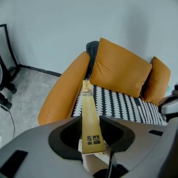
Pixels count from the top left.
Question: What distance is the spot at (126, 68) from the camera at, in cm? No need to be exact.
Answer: roughly 36 cm

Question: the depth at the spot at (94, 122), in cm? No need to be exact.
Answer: roughly 9 cm

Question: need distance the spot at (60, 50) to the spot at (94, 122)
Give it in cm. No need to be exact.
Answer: roughly 76 cm

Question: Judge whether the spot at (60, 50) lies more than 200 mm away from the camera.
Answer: yes

